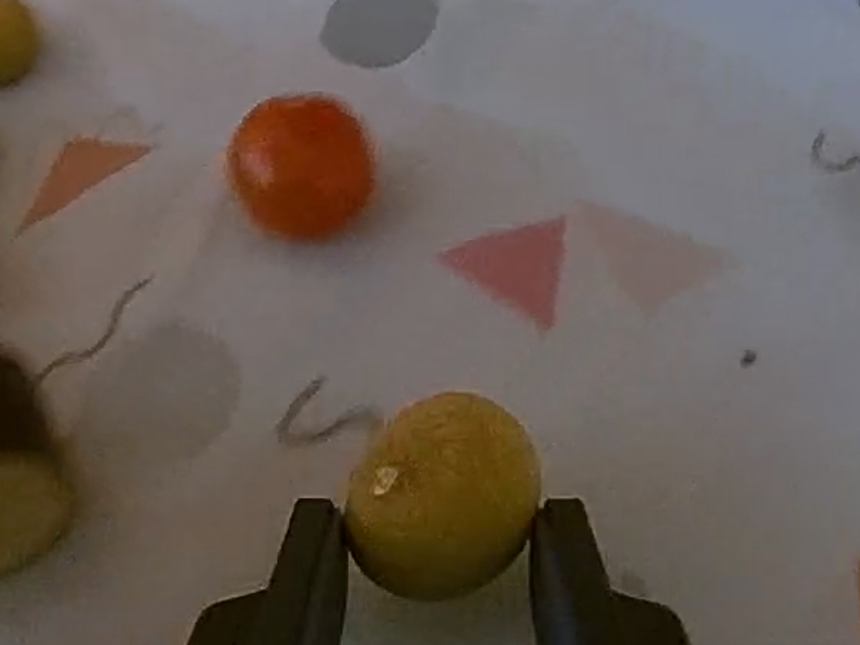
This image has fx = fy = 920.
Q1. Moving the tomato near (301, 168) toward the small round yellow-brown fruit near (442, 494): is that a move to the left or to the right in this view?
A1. Right.

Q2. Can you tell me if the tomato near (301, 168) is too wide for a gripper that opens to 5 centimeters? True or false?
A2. False.

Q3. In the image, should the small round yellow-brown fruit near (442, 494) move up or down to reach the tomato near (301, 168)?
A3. Up.

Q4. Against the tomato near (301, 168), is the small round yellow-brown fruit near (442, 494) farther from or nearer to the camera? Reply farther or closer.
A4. Closer.

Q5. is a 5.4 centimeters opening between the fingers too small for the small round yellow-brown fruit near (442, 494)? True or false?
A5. False.

